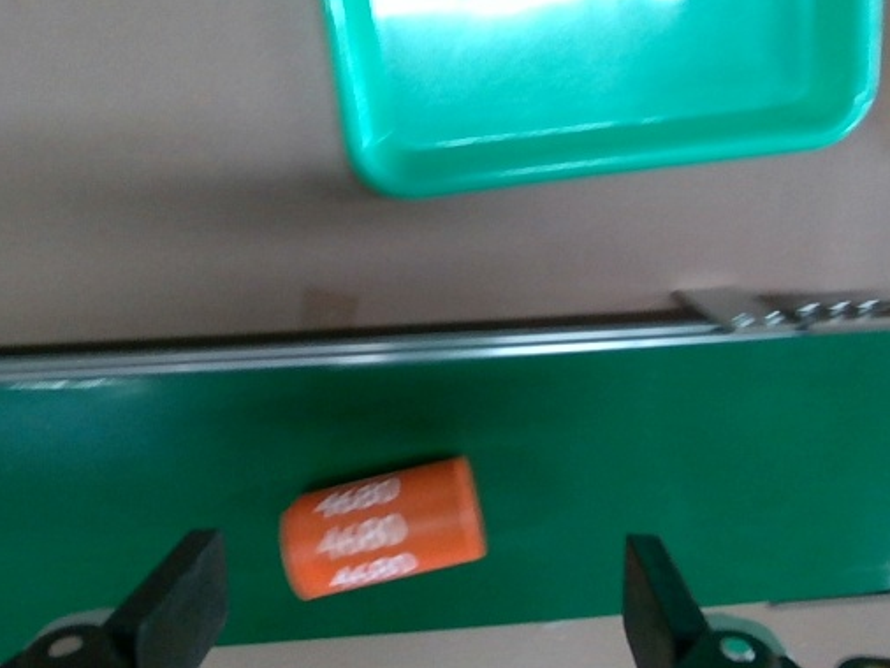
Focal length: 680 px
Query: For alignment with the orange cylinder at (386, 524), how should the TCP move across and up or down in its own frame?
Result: left: 2.7 cm, down: 5.2 cm
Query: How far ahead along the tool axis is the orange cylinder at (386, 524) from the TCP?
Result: ~12.9 cm
